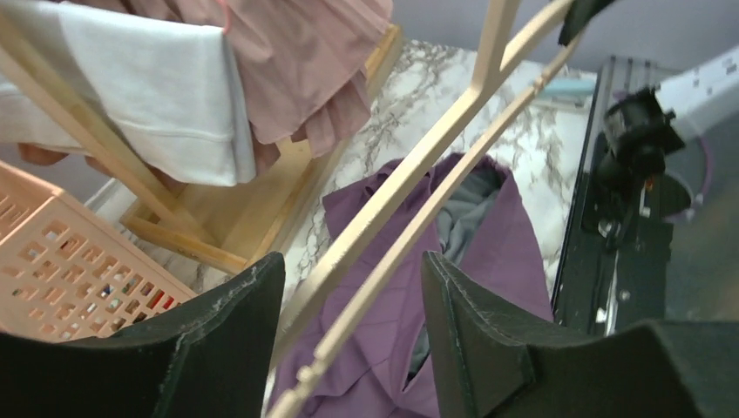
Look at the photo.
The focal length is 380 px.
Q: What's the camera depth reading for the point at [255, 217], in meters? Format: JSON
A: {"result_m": 0.583}
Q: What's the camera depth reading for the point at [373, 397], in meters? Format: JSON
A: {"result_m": 0.404}
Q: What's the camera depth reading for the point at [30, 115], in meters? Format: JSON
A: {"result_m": 0.366}
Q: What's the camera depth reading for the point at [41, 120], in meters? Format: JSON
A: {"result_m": 0.370}
